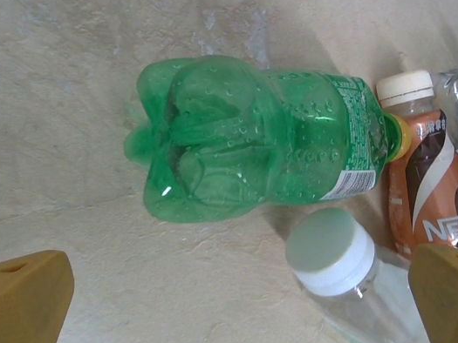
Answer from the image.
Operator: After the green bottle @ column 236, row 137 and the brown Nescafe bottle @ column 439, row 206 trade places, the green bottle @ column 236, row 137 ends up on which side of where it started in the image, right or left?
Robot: right
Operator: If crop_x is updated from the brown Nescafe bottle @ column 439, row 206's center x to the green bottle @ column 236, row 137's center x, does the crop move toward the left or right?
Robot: left
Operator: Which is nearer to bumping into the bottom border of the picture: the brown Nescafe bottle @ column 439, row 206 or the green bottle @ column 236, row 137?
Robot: the brown Nescafe bottle
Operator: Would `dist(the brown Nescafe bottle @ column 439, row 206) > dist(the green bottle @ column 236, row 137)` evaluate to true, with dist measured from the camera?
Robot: yes
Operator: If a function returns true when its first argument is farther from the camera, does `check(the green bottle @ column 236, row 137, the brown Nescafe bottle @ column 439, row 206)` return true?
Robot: no
